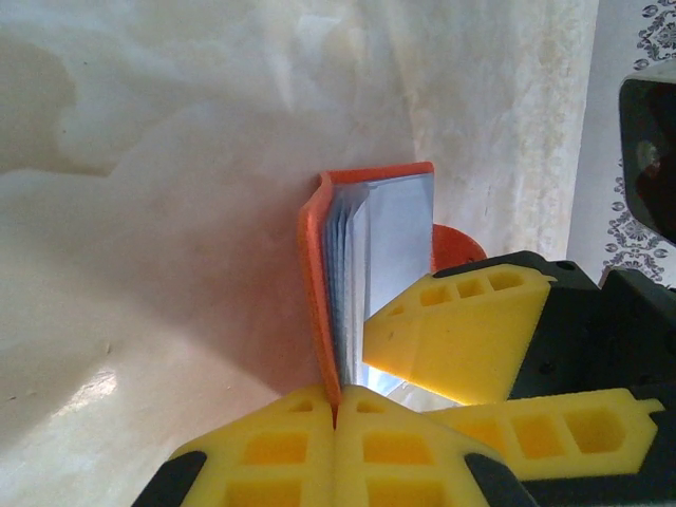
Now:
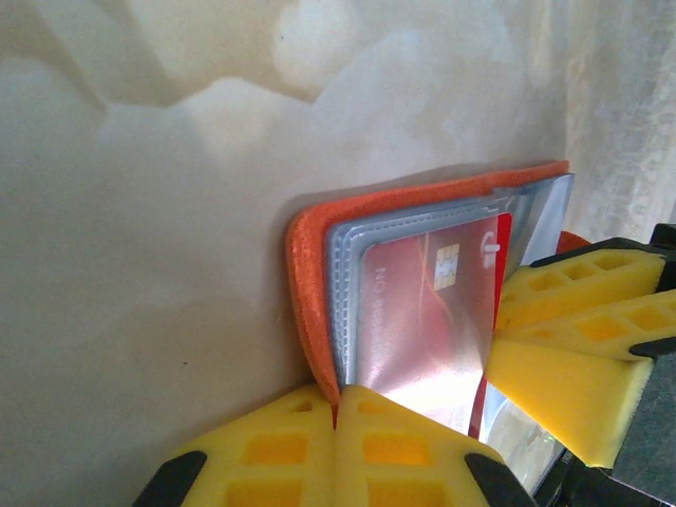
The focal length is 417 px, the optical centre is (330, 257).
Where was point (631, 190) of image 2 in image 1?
[512, 192]
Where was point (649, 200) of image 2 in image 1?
[540, 196]
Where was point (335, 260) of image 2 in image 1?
moved
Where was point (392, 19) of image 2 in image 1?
[180, 98]
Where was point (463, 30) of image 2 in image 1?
[262, 92]
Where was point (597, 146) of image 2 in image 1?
[456, 159]
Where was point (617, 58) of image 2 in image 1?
[456, 84]
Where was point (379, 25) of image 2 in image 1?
[167, 105]
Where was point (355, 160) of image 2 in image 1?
[165, 212]
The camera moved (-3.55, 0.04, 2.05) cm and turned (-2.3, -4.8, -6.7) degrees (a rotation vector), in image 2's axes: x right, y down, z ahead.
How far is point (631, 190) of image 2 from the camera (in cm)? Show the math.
Match in image 1: (512, 192)
Lens distortion: small
With the camera's turn undone = (512, 192) rotated by (2.3, 4.8, 6.7) degrees = (564, 197)
Disparity in x = 564 - 631 = -67 px
Pixels from centre = 564 - 330 = 234 px
Depth = (focal length × move right - pixels from centre × move ahead) / disparity = (417 × (-3.55) - 234 × 2.05) / (-67) = (-1480.35 - 479.7) / (-67) = -1960.05 / (-67) = 29.3 cm
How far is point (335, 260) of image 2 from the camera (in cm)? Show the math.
Match in image 1: it moved, so can't triangulate
Estimated depth ≈ 7.8 cm
